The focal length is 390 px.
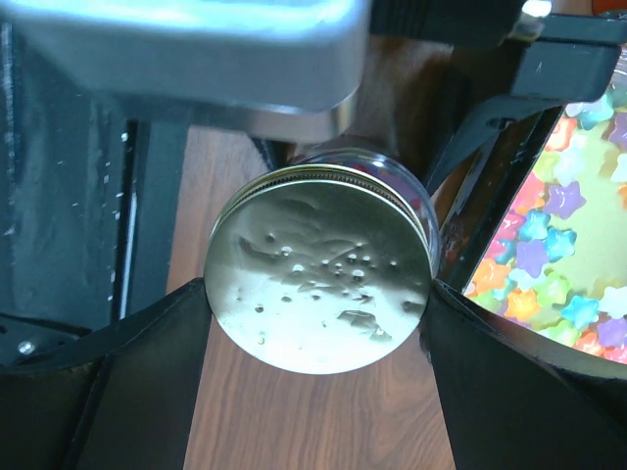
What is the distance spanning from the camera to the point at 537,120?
0.158 m

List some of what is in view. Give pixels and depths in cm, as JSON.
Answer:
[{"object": "round metal lid", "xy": [318, 265], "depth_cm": 13.8}]

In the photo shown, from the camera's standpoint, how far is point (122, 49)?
43 millimetres

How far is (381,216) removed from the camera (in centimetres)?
12.9

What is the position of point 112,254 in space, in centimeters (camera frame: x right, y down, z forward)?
(-13.2, 0.8, 24.2)

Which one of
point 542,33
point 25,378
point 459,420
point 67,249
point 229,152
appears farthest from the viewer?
point 67,249

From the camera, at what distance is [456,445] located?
0.377 ft

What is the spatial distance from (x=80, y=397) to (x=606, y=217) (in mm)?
252

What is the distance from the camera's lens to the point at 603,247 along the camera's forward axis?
21.8 centimetres

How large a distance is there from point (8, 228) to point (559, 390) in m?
0.289

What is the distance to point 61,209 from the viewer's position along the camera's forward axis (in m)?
0.230

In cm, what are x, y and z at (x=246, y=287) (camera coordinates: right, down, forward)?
(-2.8, 1.7, 14.2)

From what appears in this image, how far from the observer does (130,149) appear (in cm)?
22.1

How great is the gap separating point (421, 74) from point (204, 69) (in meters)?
0.178

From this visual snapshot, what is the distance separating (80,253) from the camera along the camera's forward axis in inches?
9.48

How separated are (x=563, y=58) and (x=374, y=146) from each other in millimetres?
127

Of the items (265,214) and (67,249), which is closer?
(265,214)

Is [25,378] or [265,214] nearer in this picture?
[25,378]
